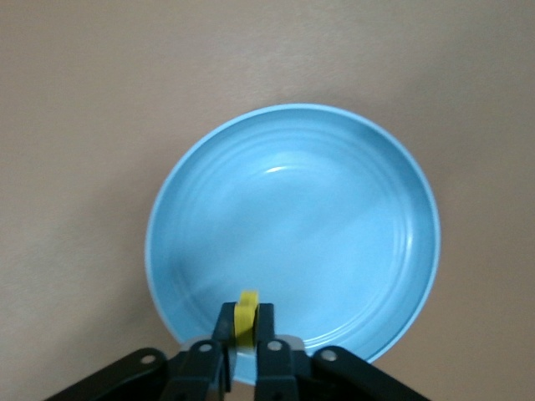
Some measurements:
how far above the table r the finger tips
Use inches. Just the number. 3
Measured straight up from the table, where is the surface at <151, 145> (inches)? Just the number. 0
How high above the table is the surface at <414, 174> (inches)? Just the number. 1
